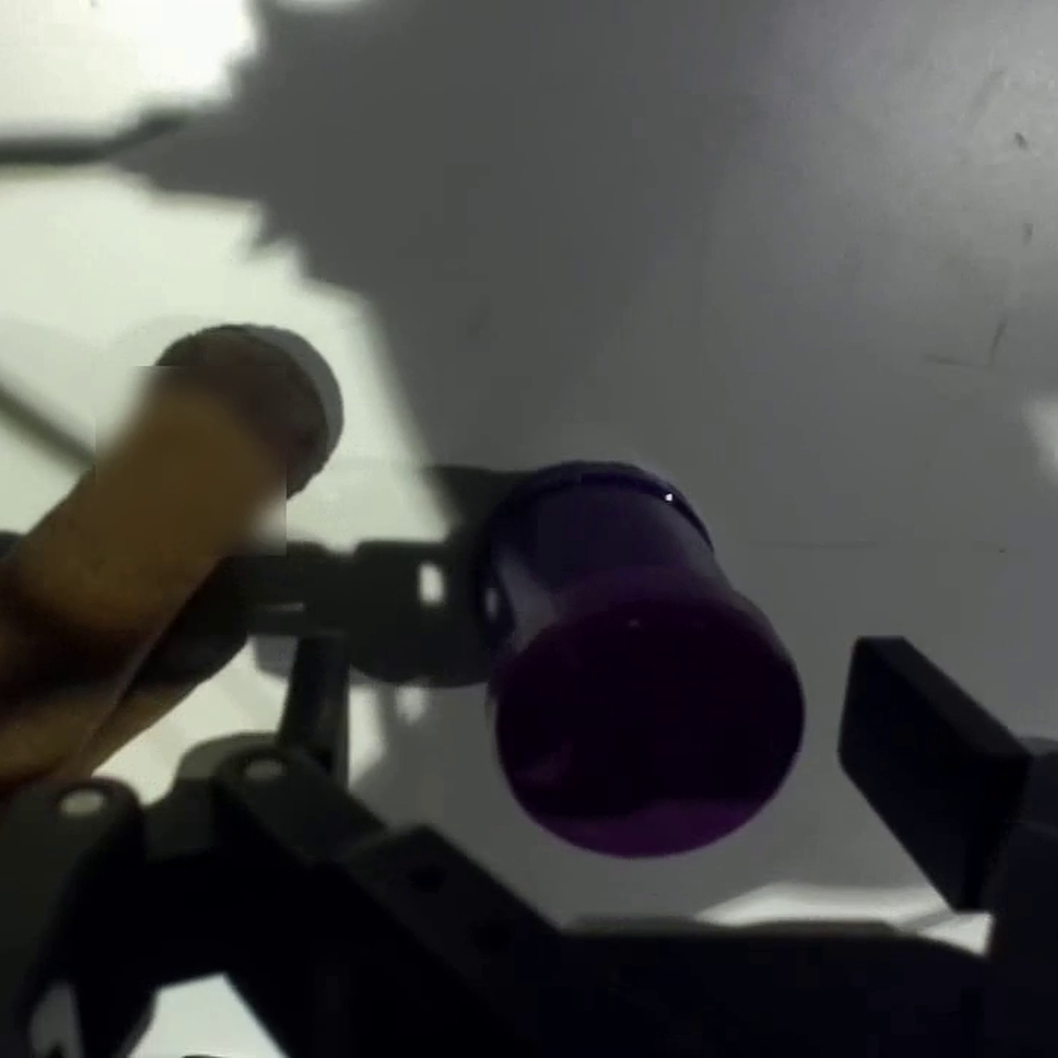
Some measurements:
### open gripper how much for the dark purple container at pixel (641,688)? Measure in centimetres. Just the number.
4.0

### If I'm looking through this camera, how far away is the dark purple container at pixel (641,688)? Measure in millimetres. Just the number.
154

